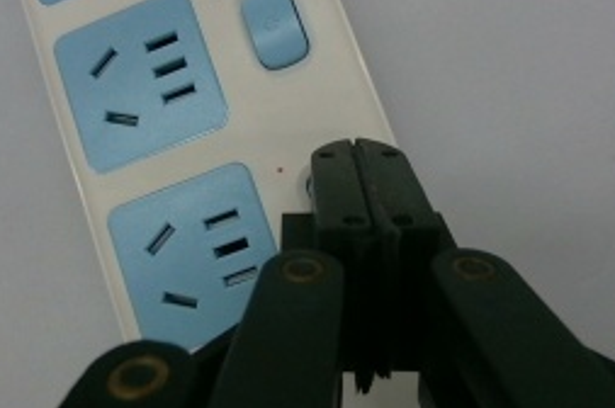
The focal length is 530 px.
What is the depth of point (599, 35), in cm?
13.7
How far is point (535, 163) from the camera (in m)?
0.14
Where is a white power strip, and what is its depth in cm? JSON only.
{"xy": [161, 76], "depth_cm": 12.0}
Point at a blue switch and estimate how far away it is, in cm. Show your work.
Position in the image: (273, 30)
Edges: (248, 35), (298, 17)
Size in the image = sqrt((298 - 248)^2 + (35 - 17)^2) = 53 px
Physical size ≈ 1.2 cm
Depth = focal length * physical size / size in the image = 530 * 1.2 / 53 = 12.0 cm
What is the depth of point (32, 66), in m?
0.15
